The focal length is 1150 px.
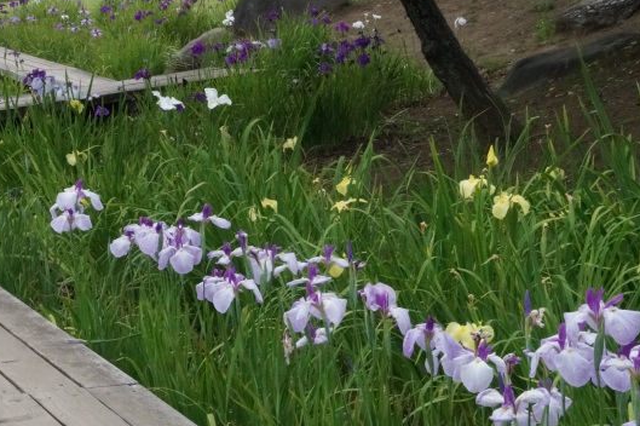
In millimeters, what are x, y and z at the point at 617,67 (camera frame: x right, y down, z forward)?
(1541, -755, 6001)

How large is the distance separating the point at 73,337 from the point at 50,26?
8.45 metres

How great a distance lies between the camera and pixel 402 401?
271cm

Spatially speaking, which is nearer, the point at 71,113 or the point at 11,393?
the point at 11,393

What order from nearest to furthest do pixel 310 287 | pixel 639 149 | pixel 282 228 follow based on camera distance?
pixel 310 287
pixel 282 228
pixel 639 149

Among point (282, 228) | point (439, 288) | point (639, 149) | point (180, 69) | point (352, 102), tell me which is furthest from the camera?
point (180, 69)

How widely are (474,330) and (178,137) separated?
293 centimetres

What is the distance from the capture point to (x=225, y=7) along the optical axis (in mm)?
11871

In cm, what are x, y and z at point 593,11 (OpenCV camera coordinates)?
(185, -136, 782)

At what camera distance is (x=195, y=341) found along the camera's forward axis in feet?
9.56

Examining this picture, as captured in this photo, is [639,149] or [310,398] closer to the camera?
[310,398]

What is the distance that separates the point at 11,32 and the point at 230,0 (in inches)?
99.8

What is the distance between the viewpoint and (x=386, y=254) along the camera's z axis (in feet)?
10.9

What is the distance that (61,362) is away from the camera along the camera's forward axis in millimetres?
2663

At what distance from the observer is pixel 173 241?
273cm

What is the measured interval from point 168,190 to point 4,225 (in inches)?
25.7

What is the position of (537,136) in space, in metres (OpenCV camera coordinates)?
(1.01, -0.36, 5.37)

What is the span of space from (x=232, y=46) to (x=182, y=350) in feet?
13.7

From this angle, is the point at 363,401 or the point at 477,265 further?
the point at 477,265

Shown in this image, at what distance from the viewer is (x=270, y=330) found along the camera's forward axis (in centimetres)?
271

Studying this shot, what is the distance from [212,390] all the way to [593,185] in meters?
1.36

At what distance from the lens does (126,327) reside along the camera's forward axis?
3129 millimetres

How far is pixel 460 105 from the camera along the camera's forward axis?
499 centimetres
